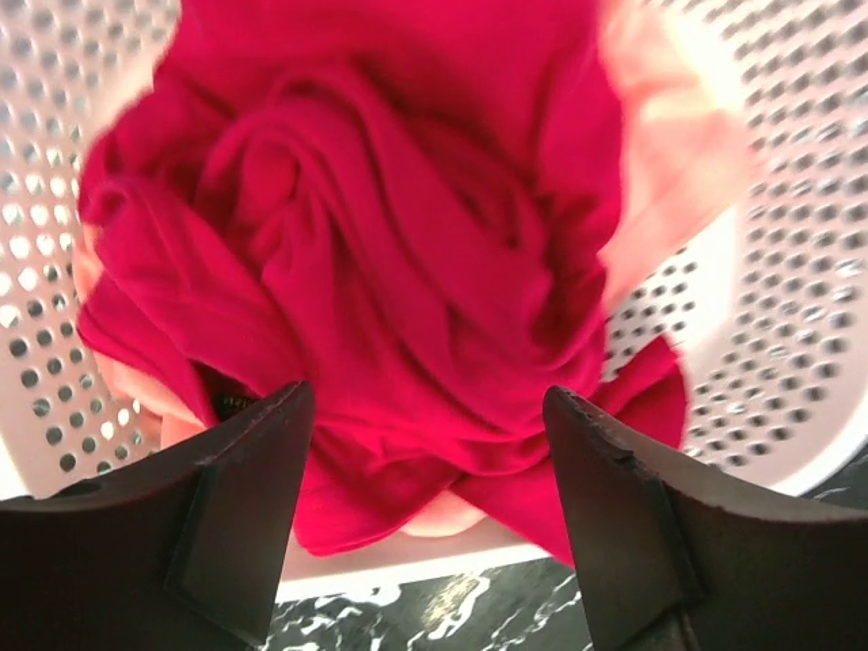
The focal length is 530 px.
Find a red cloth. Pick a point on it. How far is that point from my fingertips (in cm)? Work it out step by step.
Where the fingertips would meet: pixel (429, 399), depth ≈ 14.9 cm
Red cloth: pixel (354, 197), depth ≈ 15.9 cm
Forward = object depth - fingertip depth = 15.9 - 14.9 = 1.0 cm
Right of the fingertips ≈ -2.3 cm
Down from the fingertips ≈ -5.9 cm
Distance = √(forward² + right² + down²) = √(1.0² + (-2.3)² + (-5.9)²) = 6.4 cm
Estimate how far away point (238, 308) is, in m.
0.16
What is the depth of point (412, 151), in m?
0.17
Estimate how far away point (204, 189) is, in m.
0.18
